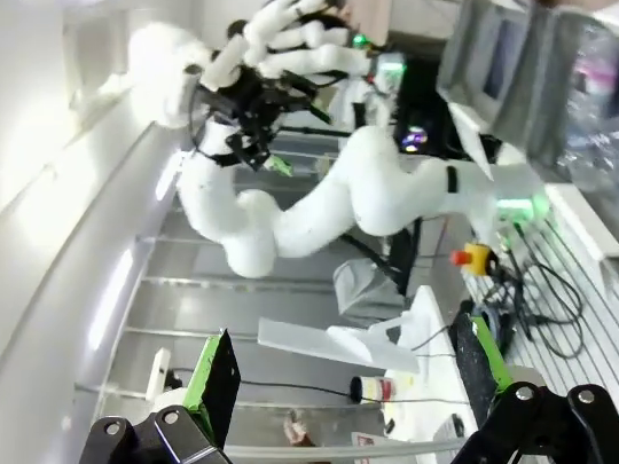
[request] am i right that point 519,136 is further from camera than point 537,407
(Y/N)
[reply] Y.
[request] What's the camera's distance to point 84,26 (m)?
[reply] Approx. 2.21 m.
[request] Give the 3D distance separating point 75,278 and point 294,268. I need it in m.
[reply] Approx. 1.88 m.
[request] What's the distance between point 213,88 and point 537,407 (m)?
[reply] Approx. 0.52 m.
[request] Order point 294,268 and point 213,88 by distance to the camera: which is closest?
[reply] Point 213,88.
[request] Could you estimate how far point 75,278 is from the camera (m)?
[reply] Approx. 2.45 m.
